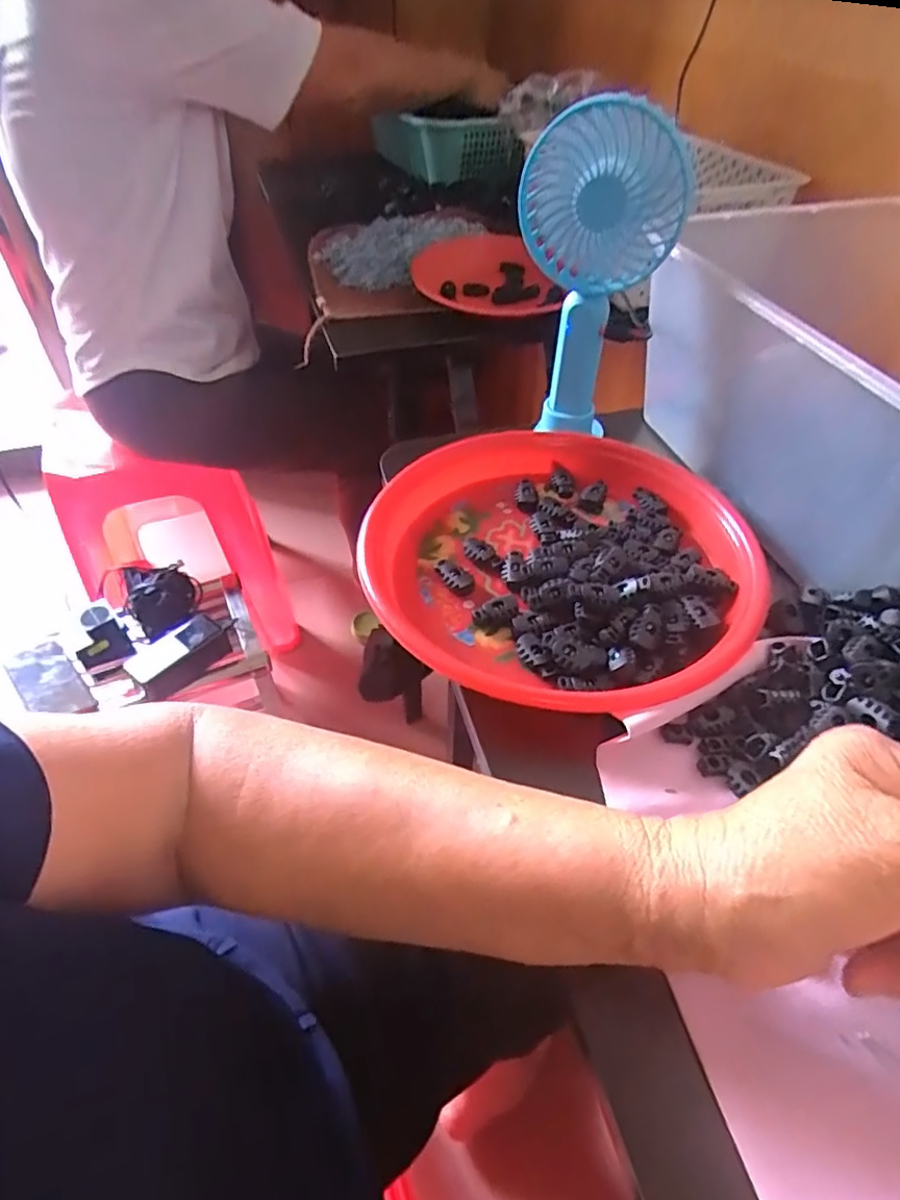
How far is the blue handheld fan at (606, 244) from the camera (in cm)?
42.0
